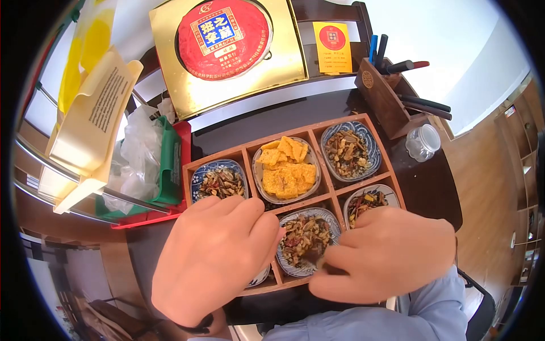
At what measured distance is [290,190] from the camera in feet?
0.753

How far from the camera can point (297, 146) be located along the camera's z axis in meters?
0.249

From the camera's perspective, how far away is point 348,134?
0.274 metres

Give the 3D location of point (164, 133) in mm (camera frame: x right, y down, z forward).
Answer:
(-203, -68, 247)

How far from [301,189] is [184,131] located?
283 mm

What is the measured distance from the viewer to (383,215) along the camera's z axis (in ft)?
0.326

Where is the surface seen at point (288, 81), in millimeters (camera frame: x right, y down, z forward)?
(12, -183, 315)

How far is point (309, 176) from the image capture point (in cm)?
24.2

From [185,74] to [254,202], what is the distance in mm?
309

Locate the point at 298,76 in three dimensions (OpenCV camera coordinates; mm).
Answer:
(33, -193, 312)

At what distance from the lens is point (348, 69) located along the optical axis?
1.123 feet

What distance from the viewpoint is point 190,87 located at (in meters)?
0.286

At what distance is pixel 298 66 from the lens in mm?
298

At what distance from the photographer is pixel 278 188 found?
0.228 meters
